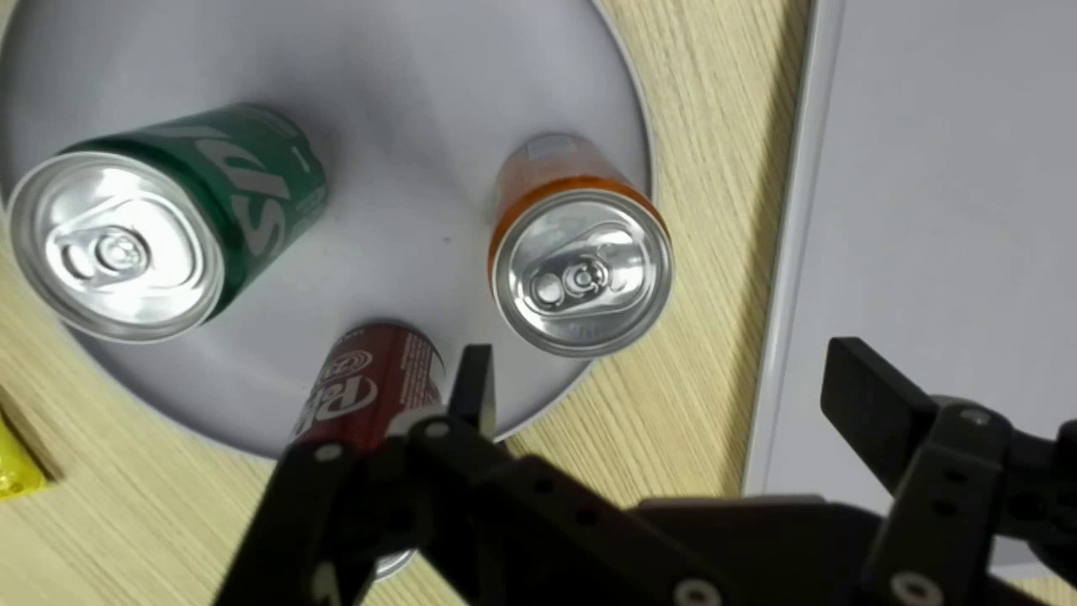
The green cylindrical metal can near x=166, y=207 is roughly 57mm across.
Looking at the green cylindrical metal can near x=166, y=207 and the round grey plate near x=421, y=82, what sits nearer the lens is the green cylindrical metal can.
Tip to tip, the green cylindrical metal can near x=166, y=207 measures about 103mm.
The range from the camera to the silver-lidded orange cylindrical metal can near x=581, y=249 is 183mm.
